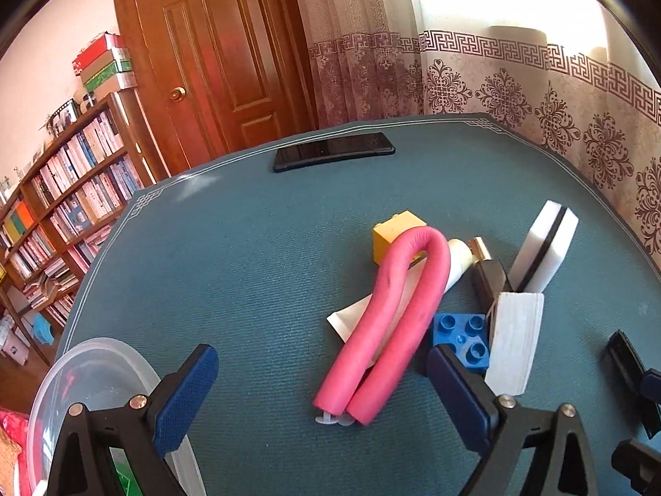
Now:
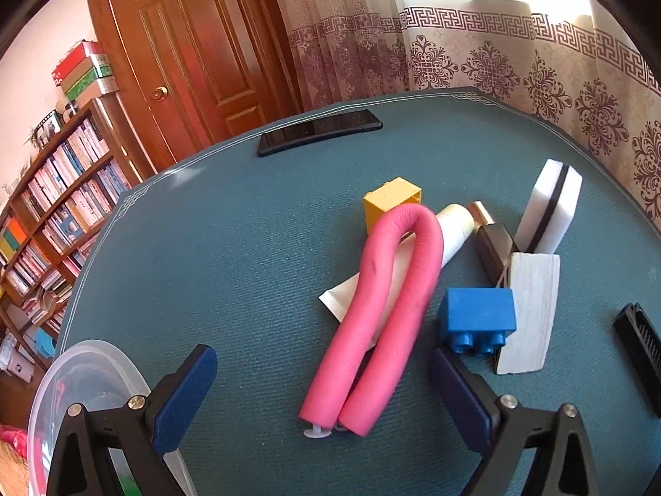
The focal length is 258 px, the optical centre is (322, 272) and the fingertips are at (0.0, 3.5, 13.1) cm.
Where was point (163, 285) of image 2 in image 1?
[175, 290]
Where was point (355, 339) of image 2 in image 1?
[367, 342]
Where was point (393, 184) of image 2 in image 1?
[401, 217]
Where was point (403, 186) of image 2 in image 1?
[410, 219]
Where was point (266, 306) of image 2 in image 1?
[276, 321]
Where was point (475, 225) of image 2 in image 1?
[473, 259]
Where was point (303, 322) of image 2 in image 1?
[310, 338]
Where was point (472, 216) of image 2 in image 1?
[471, 251]
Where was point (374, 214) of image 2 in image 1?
[382, 244]
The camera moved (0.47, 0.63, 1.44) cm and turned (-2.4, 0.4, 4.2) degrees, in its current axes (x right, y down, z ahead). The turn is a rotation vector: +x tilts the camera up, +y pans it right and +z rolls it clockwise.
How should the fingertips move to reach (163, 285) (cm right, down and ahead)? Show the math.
In image 1: (175, 290)
Lens distortion: too large to triangulate
Depth ≈ 18.9 cm
Right of the camera ≈ -13.4 cm
Down from the camera ≈ 1.1 cm
From the fingertips = (right, down, depth) - fingertips = (-13.4, 1.1, 18.9) - (0.0, 3.5, 13.1) = (-13.4, -2.4, 5.8) cm
If I closed now, would that point be between the fingertips? no
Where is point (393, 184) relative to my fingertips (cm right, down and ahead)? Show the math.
In image 1: (401, 217)
Lens distortion: too large to triangulate
Depth ≈ 14.7 cm
Right of the camera ≈ 4.3 cm
Down from the camera ≈ -5.4 cm
From the fingertips = (right, down, depth) - fingertips = (4.3, -5.4, 14.7) - (0.0, 3.5, 13.1) = (4.3, -8.9, 1.6) cm
If I closed now, would that point be between the fingertips? no
